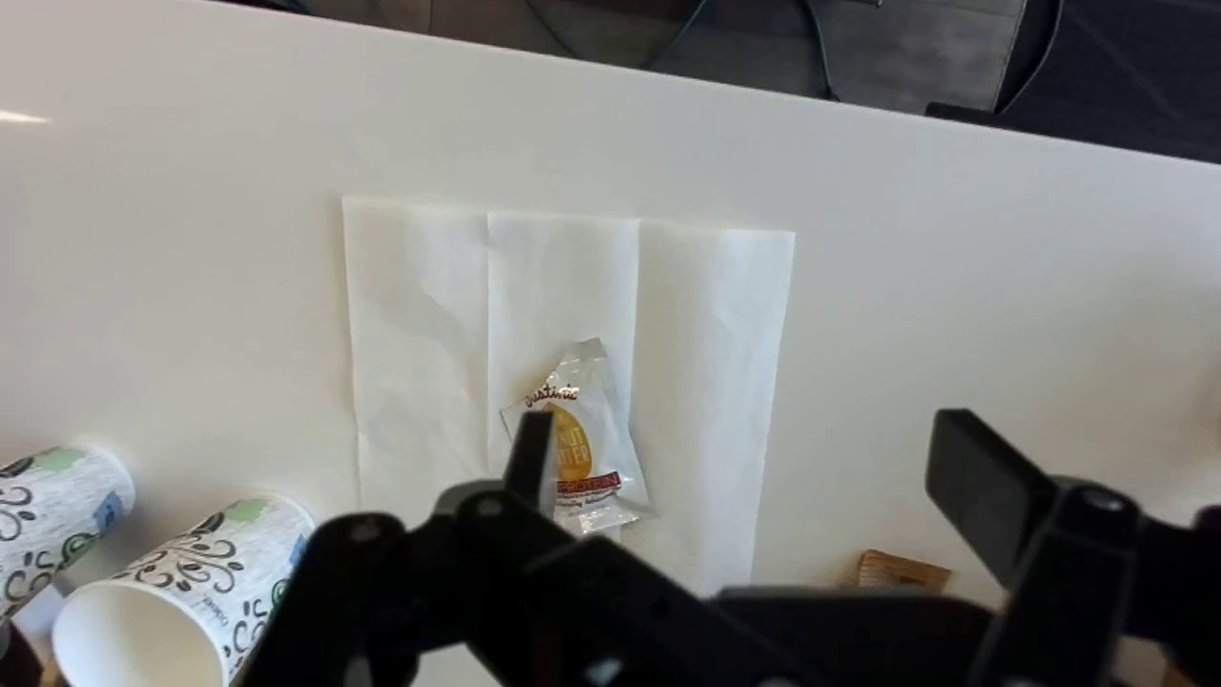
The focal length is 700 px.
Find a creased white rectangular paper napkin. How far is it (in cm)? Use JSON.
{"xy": [713, 273], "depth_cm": 36.2}
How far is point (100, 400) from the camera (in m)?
0.433
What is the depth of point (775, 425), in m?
0.385
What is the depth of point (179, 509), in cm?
45.2
